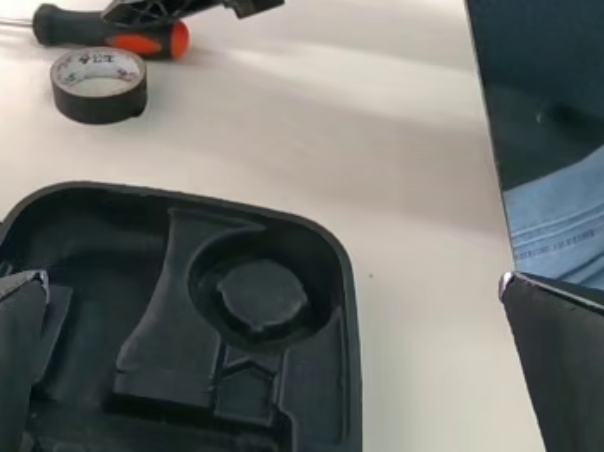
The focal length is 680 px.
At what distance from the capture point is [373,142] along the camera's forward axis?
0.366 m

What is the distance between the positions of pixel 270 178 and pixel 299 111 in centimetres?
5.8

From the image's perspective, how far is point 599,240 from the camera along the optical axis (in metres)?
0.763

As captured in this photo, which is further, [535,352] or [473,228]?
[473,228]

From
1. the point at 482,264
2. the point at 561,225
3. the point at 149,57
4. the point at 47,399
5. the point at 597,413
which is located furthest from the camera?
the point at 561,225

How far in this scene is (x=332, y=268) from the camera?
0.267 metres

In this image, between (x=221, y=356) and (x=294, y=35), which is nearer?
(x=221, y=356)

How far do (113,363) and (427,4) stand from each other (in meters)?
0.348

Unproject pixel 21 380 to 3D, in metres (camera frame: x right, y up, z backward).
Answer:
(-0.038, -0.021, -0.087)

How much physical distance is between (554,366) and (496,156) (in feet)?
0.951

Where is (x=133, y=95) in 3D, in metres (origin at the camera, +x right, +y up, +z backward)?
(-0.088, 0.068, -0.354)

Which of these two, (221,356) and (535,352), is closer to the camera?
(535,352)

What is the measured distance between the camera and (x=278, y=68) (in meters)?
0.406

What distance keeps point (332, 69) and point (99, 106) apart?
0.458ft

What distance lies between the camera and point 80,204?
0.917 feet

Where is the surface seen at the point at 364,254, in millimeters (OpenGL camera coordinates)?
(27, -13, -307)

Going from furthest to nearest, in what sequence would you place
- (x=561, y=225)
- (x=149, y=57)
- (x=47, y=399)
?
(x=561, y=225)
(x=149, y=57)
(x=47, y=399)

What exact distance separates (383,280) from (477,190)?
3.18 inches

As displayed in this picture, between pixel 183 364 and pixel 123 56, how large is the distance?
211 mm

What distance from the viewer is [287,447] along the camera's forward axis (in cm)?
21.5

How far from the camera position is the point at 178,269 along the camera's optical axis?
0.255 m

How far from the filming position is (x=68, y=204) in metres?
0.278

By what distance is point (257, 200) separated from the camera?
325 mm
